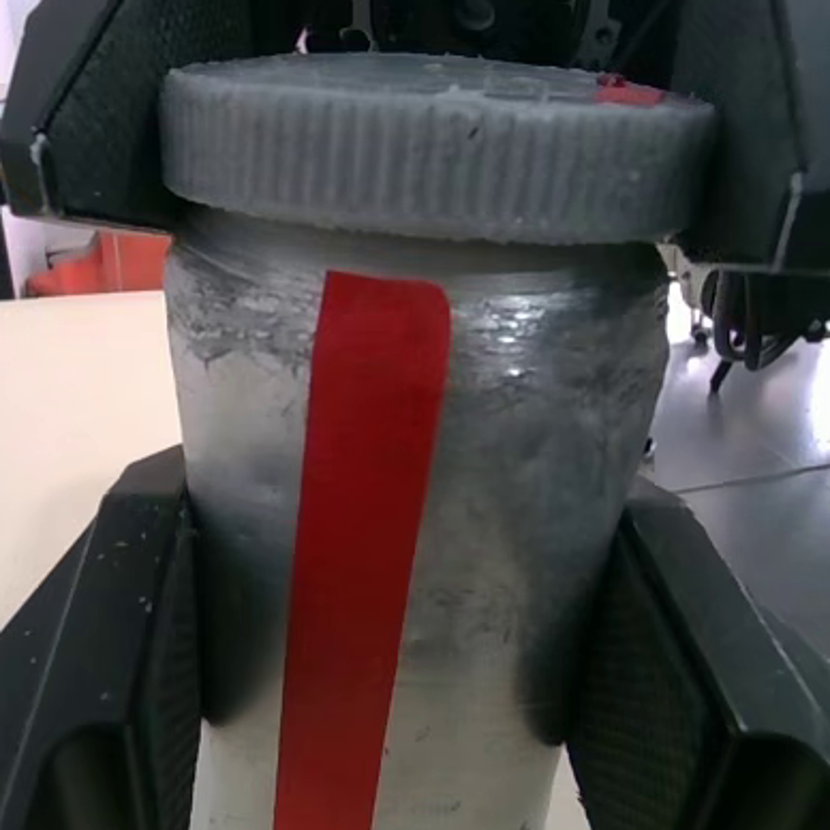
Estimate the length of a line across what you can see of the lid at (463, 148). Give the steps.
True size ≈ 4.1 cm
Opposite edges: (161, 136), (706, 159)
Size in pixels = √((706 - 161)² + (159 - 136)²) = 545 px
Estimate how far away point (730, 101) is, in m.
0.064
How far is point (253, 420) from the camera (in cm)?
6.7
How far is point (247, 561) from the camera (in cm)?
7.3
